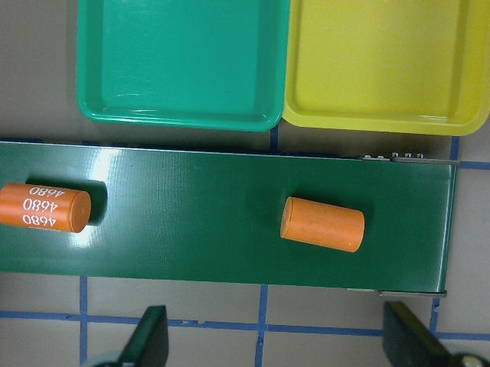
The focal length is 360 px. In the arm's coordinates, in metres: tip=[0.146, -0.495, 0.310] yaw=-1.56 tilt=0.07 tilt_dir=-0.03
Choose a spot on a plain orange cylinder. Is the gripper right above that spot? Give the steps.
Plain orange cylinder: at (310, 222)
Going straight down, the gripper lands at: (257, 224)
Offset right in the image ≈ 0.056 m
Offset up in the image ≈ 0.006 m
Image right, in the arm's axes = (cos(yaw), sin(yaw)) = (cos(-1.56), sin(-1.56)) = (0.011, -1.000)
Image up, in the arm's axes = (-sin(yaw), cos(yaw)) = (1.000, 0.011)
Move = offset right * image right + offset up * image up = 0.056 * (0.011, -1.000) + 0.006 * (1.000, 0.011) = (0.007, -0.056) m
Goal = tip + move = (0.146, -0.495) + (0.007, -0.056) = (0.153, -0.551) m
Length of the move = sqrt(0.007^2 + (-0.056)^2) = 0.056 m
Lined up (within 0.02 m)? 0.056 >= 0.02, so no
